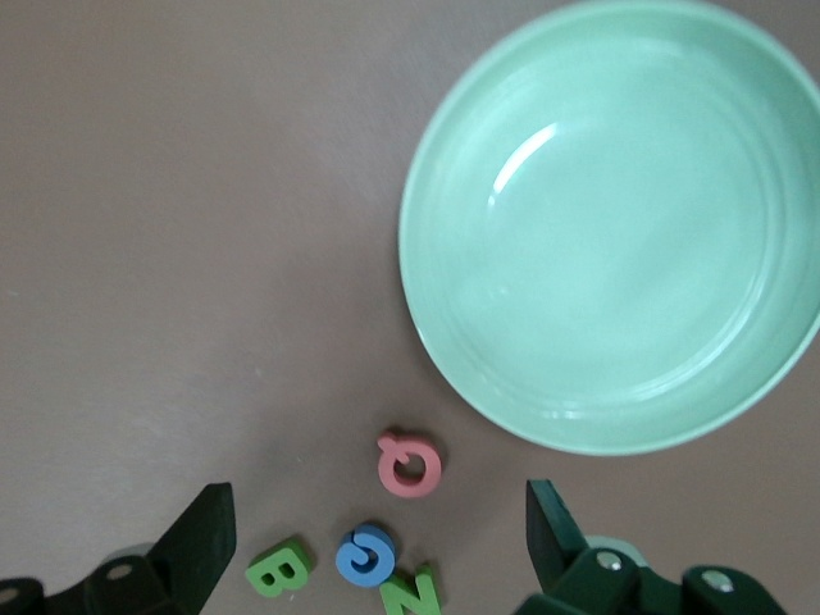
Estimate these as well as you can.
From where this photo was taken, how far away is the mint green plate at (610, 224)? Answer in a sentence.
The mint green plate sits 0.237 m from the camera.
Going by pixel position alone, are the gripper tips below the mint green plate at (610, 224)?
Yes.
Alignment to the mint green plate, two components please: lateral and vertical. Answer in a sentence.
Aligning the claw with the mint green plate in the gripper's own frame takes 0.106 m right and 0.091 m up.
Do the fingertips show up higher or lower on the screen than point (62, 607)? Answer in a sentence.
The fingertips are higher in the photo.
